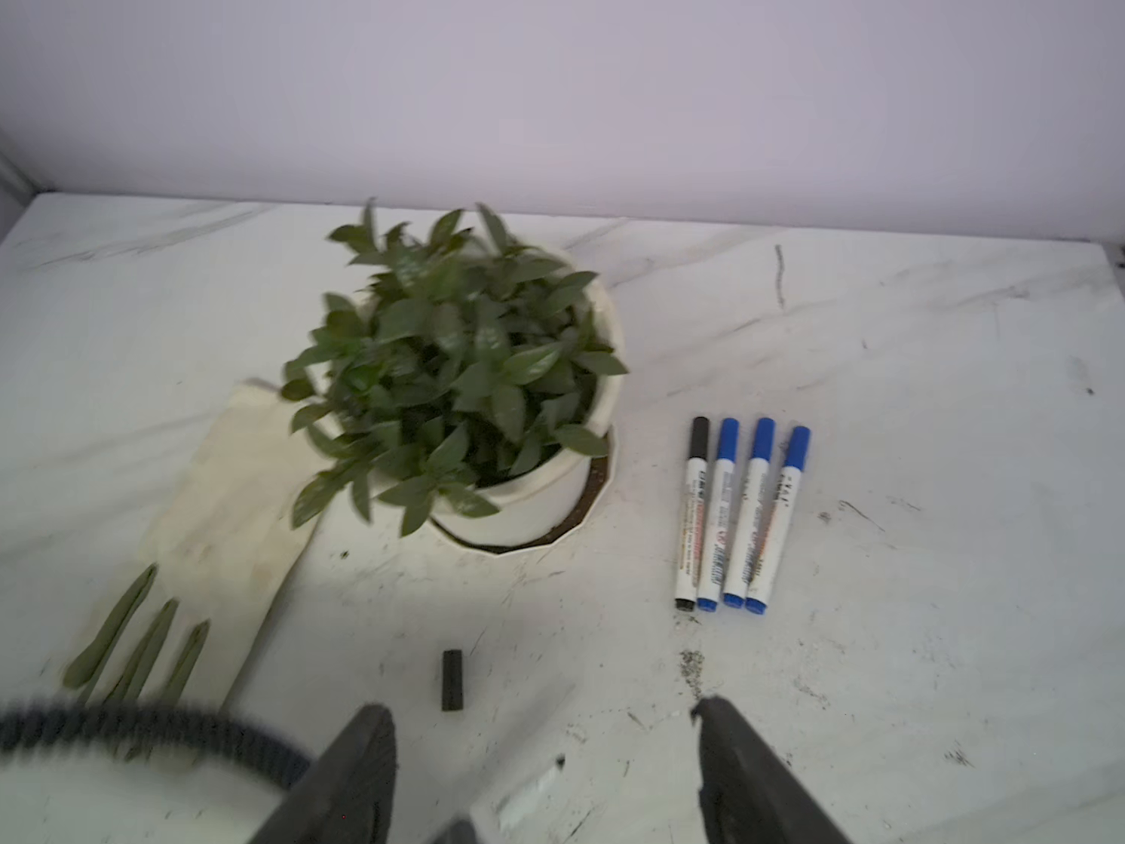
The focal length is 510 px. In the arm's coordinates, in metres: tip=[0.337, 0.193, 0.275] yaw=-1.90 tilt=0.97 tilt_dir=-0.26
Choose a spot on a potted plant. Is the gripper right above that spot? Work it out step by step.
Potted plant: pixel (499, 354)
Where the gripper would land: (576, 730)
Offset right in the image ≈ -0.020 m
Offset up in the image ≈ 0.130 m
Image right, in the arm's axes = (cos(yaw), sin(yaw)) = (cos(-1.90), sin(-1.90)) = (-0.323, -0.946)
Image up, in the arm's axes = (-sin(yaw), cos(yaw)) = (0.946, -0.323)
Move = offset right * image right + offset up * image up = -0.020 * (-0.323, -0.946) + 0.130 * (0.946, -0.323) = (0.129, -0.023) m
Target = tip + move = (0.337, 0.193) + (0.129, -0.023) = (0.466, 0.170) m
Distance to move = sqrt(0.129^2 + (-0.023)^2) = 0.131 m
Lined up (within 0.02 m)? 0.131 >= 0.02, so no
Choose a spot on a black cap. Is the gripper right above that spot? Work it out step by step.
Black cap: pixel (700, 421)
Where the gripper would land: (576, 730)
Offset right in the image ≈ 0.106 m
Offset up in the image ≈ 0.197 m
Image right, in the arm's axes = (cos(yaw), sin(yaw)) = (cos(-1.90), sin(-1.90)) = (-0.323, -0.946)
Image up, in the arm's axes = (-sin(yaw), cos(yaw)) = (0.946, -0.323)
Move = offset right * image right + offset up * image up = 0.106 * (-0.323, -0.946) + 0.197 * (0.946, -0.323) = (0.152, -0.164) m
Target = tip + move = (0.337, 0.193) + (0.152, -0.164) = (0.489, 0.029) m
Distance to move = sqrt(0.152^2 + (-0.164)^2) = 0.224 m
Lined up (within 0.02 m)? 0.224 >= 0.02, so no
